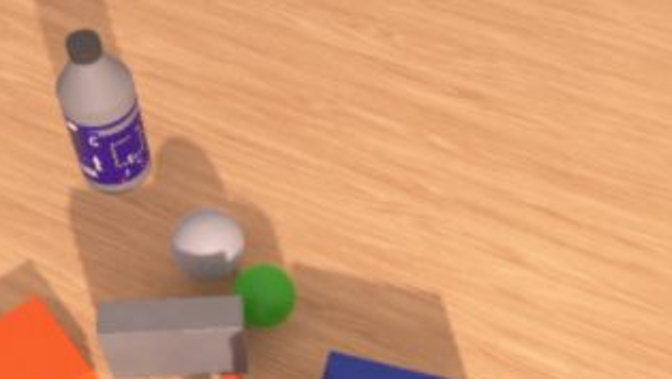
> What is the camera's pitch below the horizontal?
53°.
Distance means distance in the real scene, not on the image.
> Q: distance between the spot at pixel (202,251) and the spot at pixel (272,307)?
0.079 m.
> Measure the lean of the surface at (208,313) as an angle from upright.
90°.
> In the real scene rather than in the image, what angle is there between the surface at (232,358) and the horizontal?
90°.
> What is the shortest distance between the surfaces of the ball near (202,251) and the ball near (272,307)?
0.011 m.
